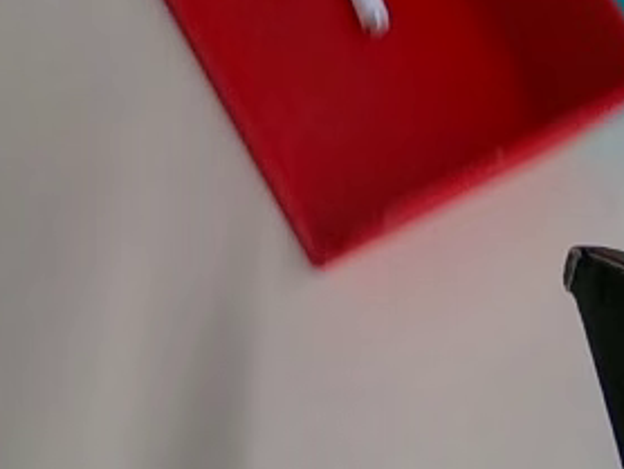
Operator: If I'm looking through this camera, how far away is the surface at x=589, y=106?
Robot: around 23.1 centimetres
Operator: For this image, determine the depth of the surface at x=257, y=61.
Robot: around 23.4 centimetres
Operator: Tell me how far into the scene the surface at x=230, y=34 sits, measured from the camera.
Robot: around 23.4 centimetres
